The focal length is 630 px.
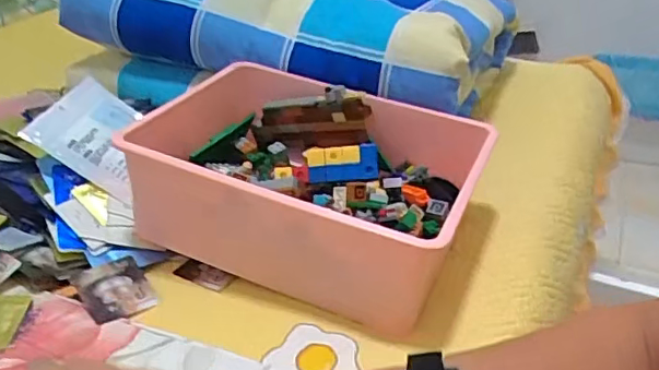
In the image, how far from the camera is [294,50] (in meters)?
0.74

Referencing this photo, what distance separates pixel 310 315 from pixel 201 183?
146mm

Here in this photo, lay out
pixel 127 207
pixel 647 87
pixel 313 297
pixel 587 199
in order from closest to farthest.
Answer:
pixel 313 297 < pixel 127 207 < pixel 587 199 < pixel 647 87

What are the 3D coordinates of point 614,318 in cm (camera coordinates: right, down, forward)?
(15.2, 7.1, 34.1)

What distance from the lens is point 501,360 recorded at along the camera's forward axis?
0.35 m

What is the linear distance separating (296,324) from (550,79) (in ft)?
2.36

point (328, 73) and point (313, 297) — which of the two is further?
point (328, 73)

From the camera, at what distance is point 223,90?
2.203 ft

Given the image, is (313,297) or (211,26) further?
(211,26)

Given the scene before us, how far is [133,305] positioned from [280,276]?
0.13 meters

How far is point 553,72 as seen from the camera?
1.06 metres

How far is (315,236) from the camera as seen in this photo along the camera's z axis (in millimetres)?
497

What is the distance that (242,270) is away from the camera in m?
0.56

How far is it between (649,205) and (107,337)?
1.53 meters

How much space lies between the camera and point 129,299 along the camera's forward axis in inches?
21.63

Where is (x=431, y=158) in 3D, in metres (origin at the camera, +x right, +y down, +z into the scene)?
(0.109, -0.028, 0.679)

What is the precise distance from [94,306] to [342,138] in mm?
289

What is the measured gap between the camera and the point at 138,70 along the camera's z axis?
0.82m

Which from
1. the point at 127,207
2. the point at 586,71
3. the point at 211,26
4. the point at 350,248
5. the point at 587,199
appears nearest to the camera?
the point at 350,248

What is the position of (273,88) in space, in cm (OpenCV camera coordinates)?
(-6.3, -10.8, 70.0)

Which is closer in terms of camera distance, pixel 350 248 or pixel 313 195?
pixel 350 248

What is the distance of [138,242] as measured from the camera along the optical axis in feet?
1.97

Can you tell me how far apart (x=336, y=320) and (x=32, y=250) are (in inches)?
11.70
